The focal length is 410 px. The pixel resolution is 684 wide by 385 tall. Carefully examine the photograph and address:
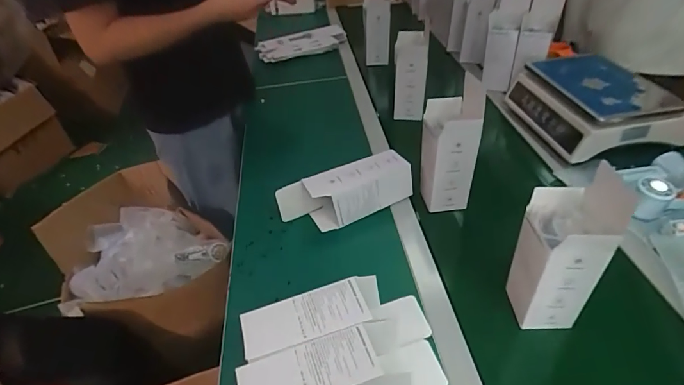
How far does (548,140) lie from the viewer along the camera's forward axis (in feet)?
3.046

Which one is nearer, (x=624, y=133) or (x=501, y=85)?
(x=624, y=133)

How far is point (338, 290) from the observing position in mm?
561

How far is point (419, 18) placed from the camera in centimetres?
163.9

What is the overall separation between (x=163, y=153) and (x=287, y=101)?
418 mm

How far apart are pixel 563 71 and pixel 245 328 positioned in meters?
0.903

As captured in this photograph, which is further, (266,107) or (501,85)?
(266,107)

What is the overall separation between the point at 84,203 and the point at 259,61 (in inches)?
27.63

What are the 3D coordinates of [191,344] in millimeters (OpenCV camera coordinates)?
(-371, 374, 1008)

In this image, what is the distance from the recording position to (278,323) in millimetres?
527

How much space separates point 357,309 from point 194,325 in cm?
63.8

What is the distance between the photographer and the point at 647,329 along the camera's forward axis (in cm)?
52.6

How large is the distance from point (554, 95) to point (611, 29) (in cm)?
35.0

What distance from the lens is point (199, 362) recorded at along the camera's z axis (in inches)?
39.62

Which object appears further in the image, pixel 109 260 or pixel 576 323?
pixel 109 260

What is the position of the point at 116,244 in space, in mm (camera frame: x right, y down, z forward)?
(-678, 155, 1230)

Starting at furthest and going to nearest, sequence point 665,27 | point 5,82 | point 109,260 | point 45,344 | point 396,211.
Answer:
point 5,82 → point 109,260 → point 665,27 → point 45,344 → point 396,211

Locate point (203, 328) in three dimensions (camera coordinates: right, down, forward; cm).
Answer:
(-34.3, 33.5, 101.1)

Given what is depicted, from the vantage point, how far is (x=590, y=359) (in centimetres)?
55.0

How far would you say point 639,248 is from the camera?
0.679 m

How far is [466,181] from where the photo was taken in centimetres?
73.8

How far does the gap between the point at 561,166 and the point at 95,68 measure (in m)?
2.332

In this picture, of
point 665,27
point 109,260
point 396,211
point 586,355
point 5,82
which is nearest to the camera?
point 586,355
